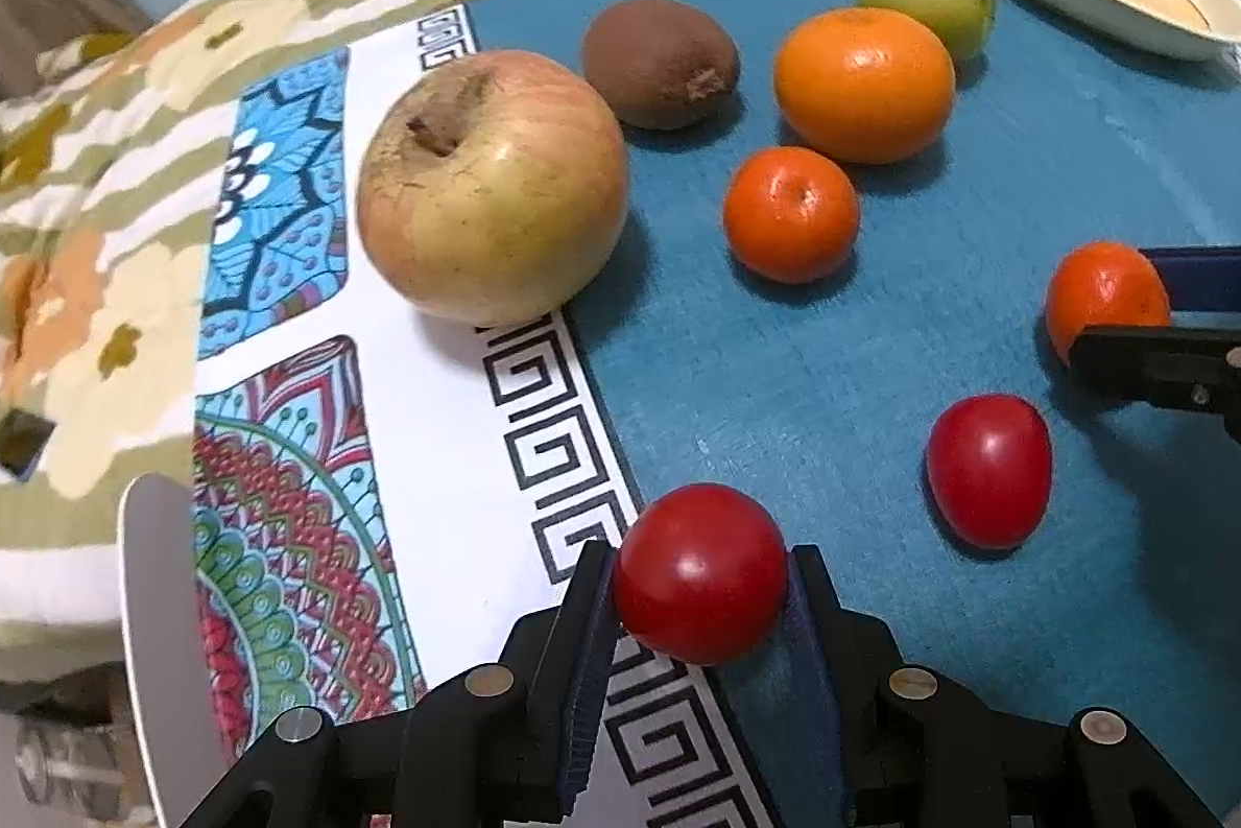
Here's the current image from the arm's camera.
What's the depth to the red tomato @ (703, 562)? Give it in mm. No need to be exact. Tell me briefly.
About 104 millimeters.
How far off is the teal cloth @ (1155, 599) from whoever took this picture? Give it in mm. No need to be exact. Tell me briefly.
About 133 millimeters from the camera.
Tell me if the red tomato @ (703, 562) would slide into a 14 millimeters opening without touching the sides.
no
